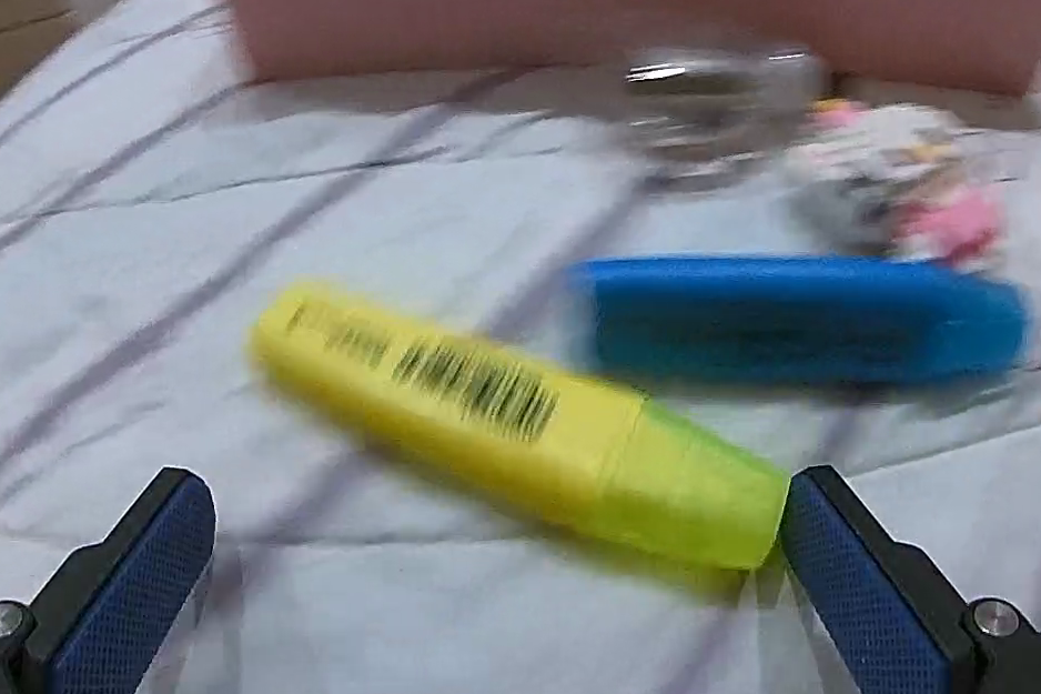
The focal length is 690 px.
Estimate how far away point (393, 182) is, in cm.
17.0
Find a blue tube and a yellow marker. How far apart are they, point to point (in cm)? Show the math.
Blue tube: at (701, 319), depth ≈ 12.4 cm
Yellow marker: at (584, 454), depth ≈ 10.6 cm
Gap in the image plane ≈ 3.2 cm
Depth gap = 12.4 − 10.6 = 1.8 cm
Total distance = √(gap in the image plane² + depth gap²) = √(3.2² + 1.8²) = 3.7 cm
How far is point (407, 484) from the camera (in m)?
0.119
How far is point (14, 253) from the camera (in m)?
0.163
